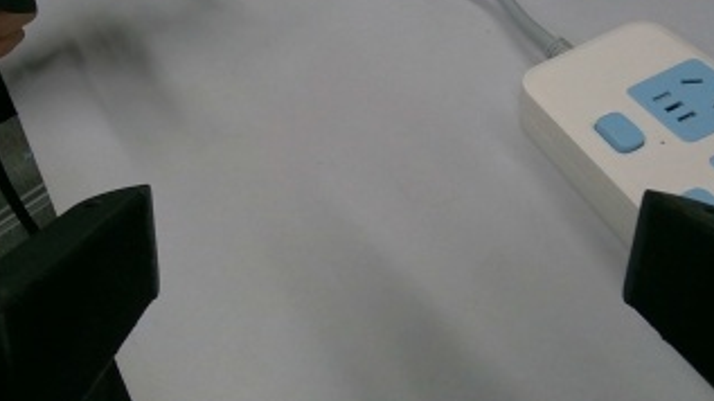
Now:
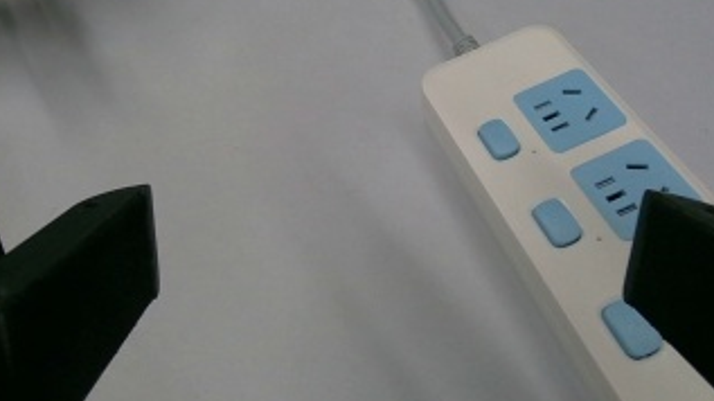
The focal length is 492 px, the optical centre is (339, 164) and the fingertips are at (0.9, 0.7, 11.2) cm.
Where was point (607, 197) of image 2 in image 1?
out of view
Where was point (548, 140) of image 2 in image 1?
[676, 131]
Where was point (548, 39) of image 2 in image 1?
[653, 33]
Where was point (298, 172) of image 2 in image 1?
[388, 183]
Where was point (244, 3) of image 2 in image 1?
[312, 27]
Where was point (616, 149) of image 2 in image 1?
out of view
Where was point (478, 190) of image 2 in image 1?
[601, 185]
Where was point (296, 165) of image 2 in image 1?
[384, 177]
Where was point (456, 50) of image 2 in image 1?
[548, 53]
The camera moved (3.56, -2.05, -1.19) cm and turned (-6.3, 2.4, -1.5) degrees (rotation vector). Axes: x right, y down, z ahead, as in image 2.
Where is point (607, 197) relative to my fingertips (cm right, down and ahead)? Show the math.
Same point in image 1: out of view, so can't triangulate
Depth by eye ~ 18.3 cm
Right of the camera = (x - centre x) * depth / focal length = (607 - 339) * 18.3 / 492 = 10.0 cm
Down from the camera = (y - centre y) * depth / focal length = (197 - 164) * 18.3 / 492 = 1.2 cm
Offset = (right, down, depth) - fingertips = (10.0, 1.2, 18.3) - (0.9, 0.7, 11.2) = (9.1, 0.5, 7.1) cm
Between the fingers? no
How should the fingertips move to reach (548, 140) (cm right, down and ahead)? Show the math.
Same point in image 1: (676, 131)
Lens distortion: small
Corrected for the turn = (676, 131) rotated by (6.3, -2.4, 1.5) degrees = (652, 86)
Shift in x = 652 - 548 = 104 px
Pixels from centre = 652 - 339 = 313 px
Depth = (focal length * move right - pixels from centre * move ahead) / shift = (492 * 3.56 - 313 * (-1.19)) / 104 = (1751.52 - (-372.47)) / 104 = 2123.99 / 104 = 20.4 cm
Right of the camera = (x - centre x) * depth / focal length = (548 - 339) * 20.4 / 492 = 8.7 cm
Down from the camera = (y - centre y) * depth / focal length = (140 - 164) * 20.4 / 492 = -1.0 cm
Offset = (right, down, depth) - fingertips = (8.7, -1.0, 20.4) - (0.9, 0.7, 11.2) = (7.8, -1.7, 9.2) cm
Between the fingers? no
